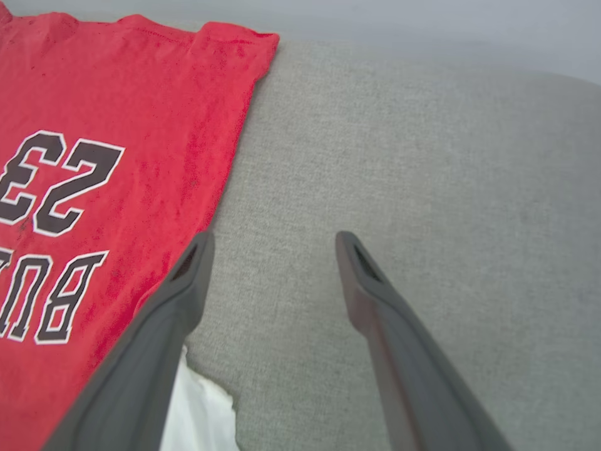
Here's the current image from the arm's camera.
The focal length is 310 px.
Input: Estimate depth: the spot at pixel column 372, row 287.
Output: Depth: 8.3 cm.
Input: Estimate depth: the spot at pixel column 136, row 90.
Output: Depth: 24.8 cm.
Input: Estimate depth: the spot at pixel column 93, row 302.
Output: Depth: 19.4 cm.
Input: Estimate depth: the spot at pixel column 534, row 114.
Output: Depth: 26.7 cm.
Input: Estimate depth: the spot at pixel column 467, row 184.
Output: Depth: 23.7 cm.
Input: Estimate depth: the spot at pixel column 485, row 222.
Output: Depth: 22.8 cm.
